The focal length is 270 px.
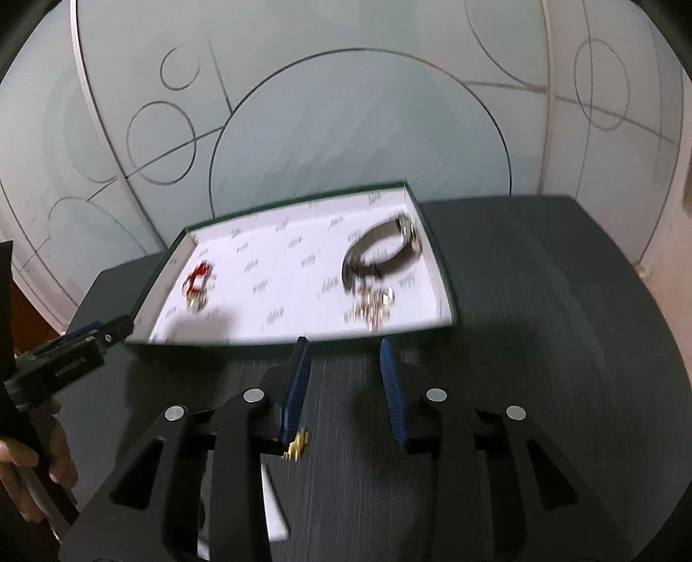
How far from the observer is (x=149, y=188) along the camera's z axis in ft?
1.18

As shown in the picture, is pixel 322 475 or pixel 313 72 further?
pixel 313 72

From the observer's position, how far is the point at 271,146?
0.33 m

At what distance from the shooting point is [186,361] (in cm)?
21.7

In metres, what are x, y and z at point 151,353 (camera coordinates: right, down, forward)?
(-0.205, 0.077, 0.216)

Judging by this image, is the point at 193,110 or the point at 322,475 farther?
the point at 193,110

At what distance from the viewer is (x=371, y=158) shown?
34.5 centimetres

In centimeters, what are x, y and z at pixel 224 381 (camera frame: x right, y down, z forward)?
(-10.4, 8.6, 19.8)

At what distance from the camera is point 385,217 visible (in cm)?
31.4

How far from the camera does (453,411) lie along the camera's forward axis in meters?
0.07

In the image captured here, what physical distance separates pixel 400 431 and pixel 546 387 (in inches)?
6.00

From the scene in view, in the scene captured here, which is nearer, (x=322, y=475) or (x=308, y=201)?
(x=322, y=475)

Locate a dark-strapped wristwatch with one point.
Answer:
(385, 255)

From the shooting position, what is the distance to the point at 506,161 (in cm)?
33.0

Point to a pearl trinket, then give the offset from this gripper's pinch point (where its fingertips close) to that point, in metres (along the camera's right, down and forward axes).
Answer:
(374, 305), offset (0.022, -0.014, 0.098)

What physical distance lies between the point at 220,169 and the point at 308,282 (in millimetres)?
248

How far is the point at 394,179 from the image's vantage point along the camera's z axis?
14.43 inches

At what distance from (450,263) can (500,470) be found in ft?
0.71

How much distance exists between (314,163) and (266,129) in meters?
0.09
